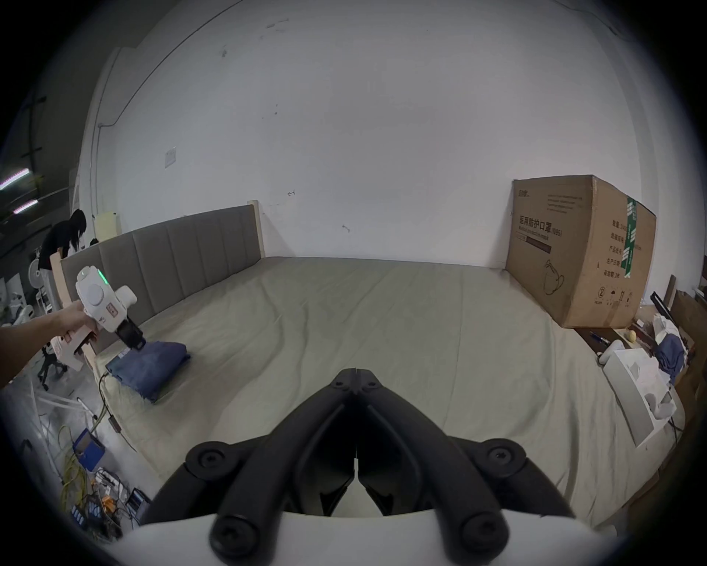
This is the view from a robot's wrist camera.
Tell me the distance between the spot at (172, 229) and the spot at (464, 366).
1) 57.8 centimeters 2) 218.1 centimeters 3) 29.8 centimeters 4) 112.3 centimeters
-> 4) 112.3 centimeters
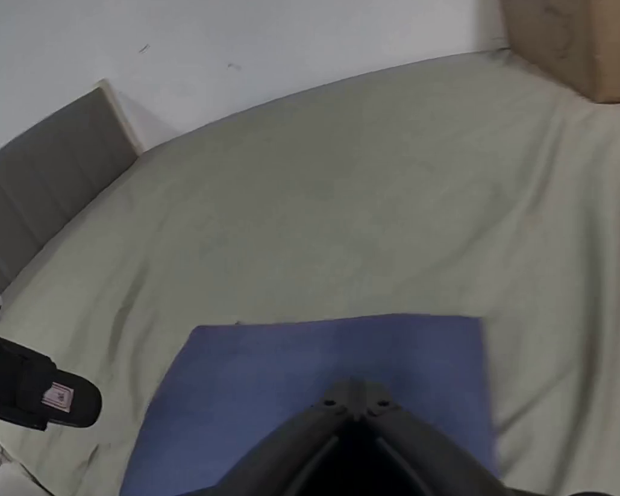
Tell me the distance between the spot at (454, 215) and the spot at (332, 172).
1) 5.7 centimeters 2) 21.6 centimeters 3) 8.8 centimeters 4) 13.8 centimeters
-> 2) 21.6 centimeters
